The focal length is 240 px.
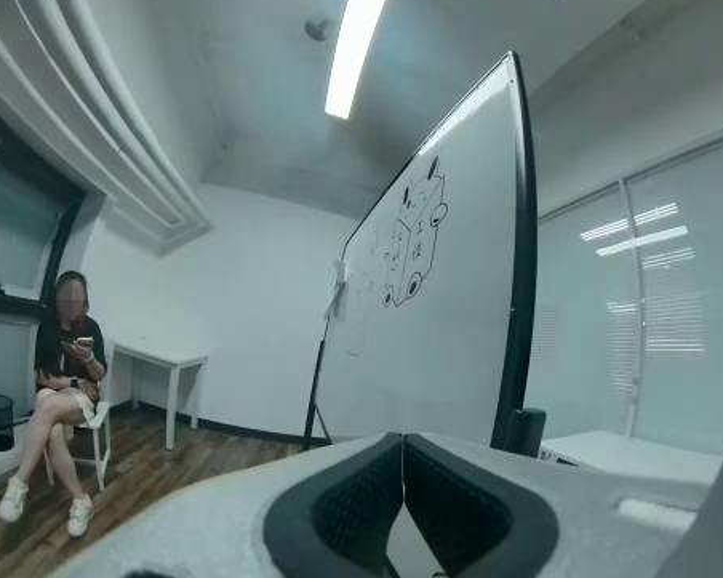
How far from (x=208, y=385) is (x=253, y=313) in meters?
0.87

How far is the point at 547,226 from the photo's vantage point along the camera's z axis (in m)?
1.59

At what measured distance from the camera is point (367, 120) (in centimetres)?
253.7

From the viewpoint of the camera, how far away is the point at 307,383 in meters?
2.41

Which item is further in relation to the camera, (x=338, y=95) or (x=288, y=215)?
(x=288, y=215)

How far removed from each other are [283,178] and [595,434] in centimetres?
362.5

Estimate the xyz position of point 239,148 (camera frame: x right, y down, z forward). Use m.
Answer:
(-1.577, -1.789, 2.807)

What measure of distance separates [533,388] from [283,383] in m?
2.28

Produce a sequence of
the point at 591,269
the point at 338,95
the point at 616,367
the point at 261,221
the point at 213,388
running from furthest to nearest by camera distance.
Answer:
the point at 261,221, the point at 213,388, the point at 338,95, the point at 591,269, the point at 616,367

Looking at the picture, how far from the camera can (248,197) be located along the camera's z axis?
2.65 meters

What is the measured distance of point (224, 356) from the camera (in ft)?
7.52

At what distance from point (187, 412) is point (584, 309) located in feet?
11.62

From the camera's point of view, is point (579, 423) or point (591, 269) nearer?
point (579, 423)

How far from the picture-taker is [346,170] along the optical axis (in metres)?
3.03

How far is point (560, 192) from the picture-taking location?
1524 millimetres

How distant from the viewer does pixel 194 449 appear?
5.465 feet

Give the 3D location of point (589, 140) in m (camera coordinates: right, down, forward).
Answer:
(1.714, -1.261, 1.266)

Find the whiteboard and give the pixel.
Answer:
(432, 313)
